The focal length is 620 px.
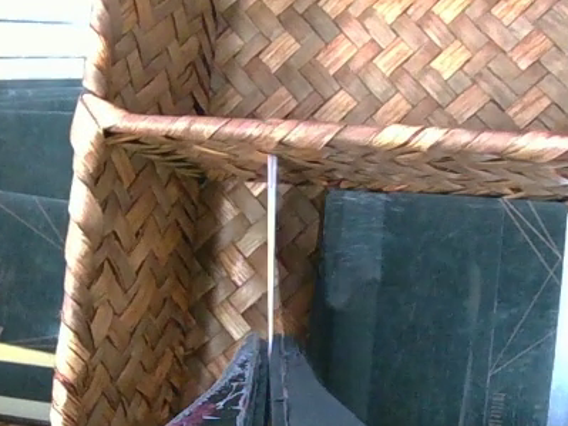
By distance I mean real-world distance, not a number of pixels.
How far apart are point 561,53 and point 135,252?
14.3 cm

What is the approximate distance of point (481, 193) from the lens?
19.2 cm

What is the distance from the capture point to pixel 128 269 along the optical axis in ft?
0.537

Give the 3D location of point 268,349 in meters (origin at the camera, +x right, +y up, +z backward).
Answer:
(-0.003, -0.030, -0.133)

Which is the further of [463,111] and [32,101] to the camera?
[32,101]

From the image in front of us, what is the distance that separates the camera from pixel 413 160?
0.148 meters

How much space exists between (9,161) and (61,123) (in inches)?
0.92

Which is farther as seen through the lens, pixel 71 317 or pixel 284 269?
pixel 284 269

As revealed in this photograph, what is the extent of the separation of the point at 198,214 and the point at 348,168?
0.063m

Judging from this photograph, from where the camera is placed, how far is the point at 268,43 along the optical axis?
212 millimetres

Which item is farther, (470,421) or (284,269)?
(284,269)

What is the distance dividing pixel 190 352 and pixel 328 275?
0.055 meters

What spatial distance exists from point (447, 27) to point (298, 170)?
0.073m

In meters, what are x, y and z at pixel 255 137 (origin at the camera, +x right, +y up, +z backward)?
(-0.006, 0.016, -0.134)

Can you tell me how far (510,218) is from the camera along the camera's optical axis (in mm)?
188

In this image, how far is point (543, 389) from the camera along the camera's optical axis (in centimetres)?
18.0

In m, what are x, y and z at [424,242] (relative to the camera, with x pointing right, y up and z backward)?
(0.044, -0.010, -0.192)

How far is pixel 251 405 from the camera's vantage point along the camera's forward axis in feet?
0.318

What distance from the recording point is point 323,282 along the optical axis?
19.7 centimetres

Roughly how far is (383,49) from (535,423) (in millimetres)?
127

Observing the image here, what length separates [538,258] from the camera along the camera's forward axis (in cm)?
18.5

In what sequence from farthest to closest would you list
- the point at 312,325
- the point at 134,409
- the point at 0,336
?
the point at 0,336 → the point at 312,325 → the point at 134,409

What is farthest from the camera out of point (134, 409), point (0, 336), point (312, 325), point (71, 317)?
point (0, 336)
